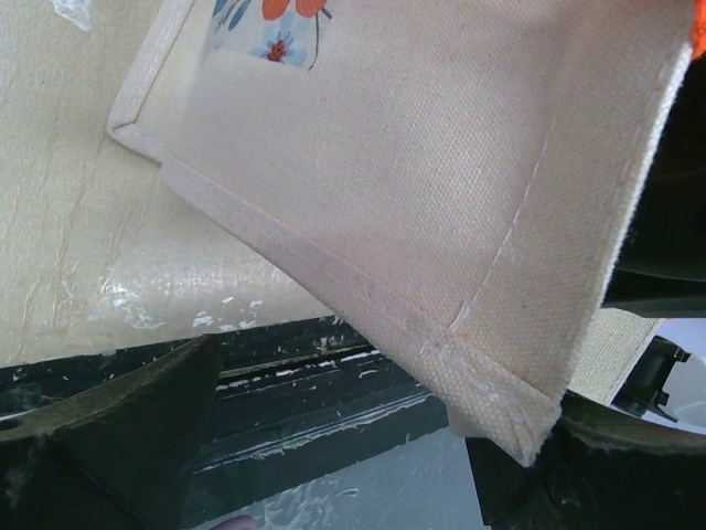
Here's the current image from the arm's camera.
> What distance is the point at (41, 441) from the camera at in centimetres? Round it.
7 cm.
> Is the point at (125, 391) out past 4.9 cm from the camera? Yes or no?
Yes.
> how far away is the point at (366, 449) from the camera in this shot
(in centimetres) Round it.
40 cm.
> Compute the depth of the point at (212, 279) in camera coordinates. (in centimetres) Round it.
27 cm.
> How far does the camera sit from the point at (110, 311) in centimetres? Round it.
24 cm.
> Camera-to-point at (119, 59) range in centimetres? Round it.
21 cm.
> How far apart, point to point, are the point at (6, 139) and the point at (125, 391) in centimetres? Round it.
17 cm.
